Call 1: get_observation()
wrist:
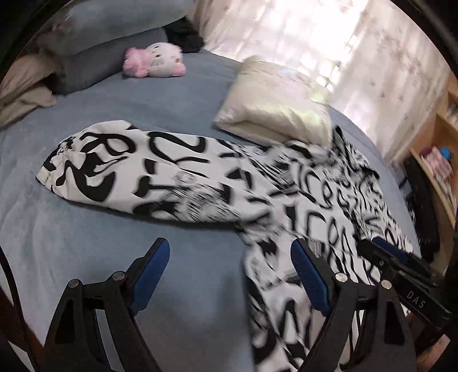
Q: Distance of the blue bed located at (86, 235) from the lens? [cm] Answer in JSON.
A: {"result_cm": 14.4}
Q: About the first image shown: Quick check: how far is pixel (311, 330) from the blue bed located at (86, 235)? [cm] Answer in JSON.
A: {"result_cm": 27.8}
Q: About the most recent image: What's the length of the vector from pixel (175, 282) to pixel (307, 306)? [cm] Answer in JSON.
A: {"result_cm": 15.7}
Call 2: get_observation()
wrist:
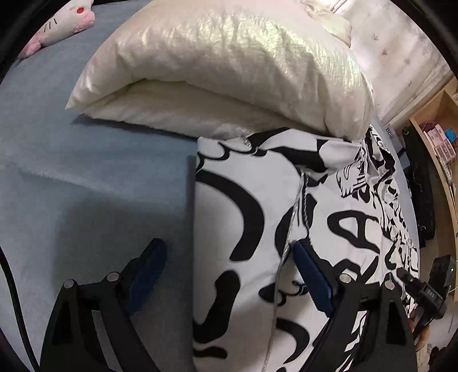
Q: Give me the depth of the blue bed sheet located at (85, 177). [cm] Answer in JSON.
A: {"result_cm": 8.5}
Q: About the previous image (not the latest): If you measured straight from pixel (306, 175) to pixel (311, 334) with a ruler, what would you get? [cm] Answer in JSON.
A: {"result_cm": 29.2}
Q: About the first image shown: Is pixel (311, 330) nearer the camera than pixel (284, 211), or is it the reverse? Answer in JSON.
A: {"result": "pixel (311, 330)"}
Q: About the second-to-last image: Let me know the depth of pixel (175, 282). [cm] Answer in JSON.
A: {"result_cm": 15.6}
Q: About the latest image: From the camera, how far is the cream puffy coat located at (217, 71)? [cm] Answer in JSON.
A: {"result_cm": 7.7}
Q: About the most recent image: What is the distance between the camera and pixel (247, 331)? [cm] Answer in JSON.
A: {"result_cm": 7.3}
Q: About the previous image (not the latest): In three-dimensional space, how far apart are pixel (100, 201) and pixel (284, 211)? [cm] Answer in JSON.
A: {"result_cm": 23.5}
